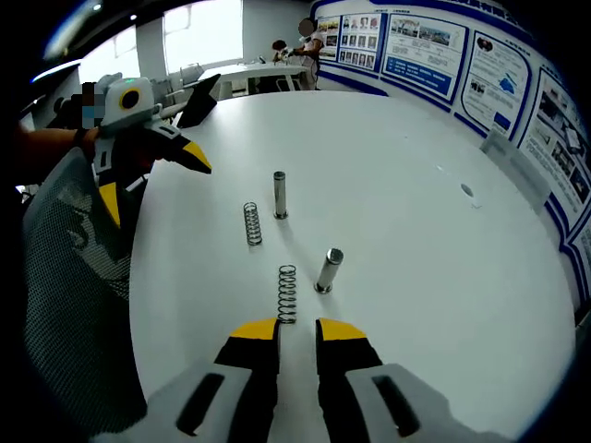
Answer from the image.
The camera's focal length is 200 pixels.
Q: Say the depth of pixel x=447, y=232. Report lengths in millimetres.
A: 224 millimetres
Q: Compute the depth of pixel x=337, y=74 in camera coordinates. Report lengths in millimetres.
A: 2737 millimetres
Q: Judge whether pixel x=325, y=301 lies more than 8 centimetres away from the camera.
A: Yep
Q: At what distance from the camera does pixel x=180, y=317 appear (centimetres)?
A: 14.5 centimetres
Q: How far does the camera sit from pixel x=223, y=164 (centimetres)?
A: 29.1 centimetres
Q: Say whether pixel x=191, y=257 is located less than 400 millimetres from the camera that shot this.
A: Yep
